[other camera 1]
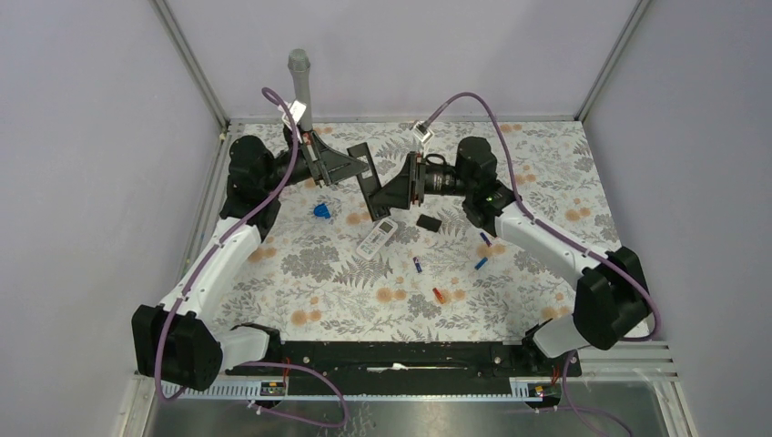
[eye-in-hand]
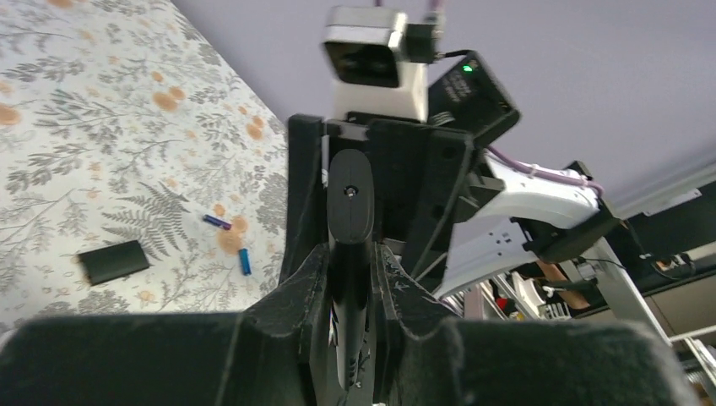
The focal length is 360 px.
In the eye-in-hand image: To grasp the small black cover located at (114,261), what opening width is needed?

3.8 cm

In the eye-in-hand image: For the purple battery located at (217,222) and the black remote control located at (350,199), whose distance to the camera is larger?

the purple battery

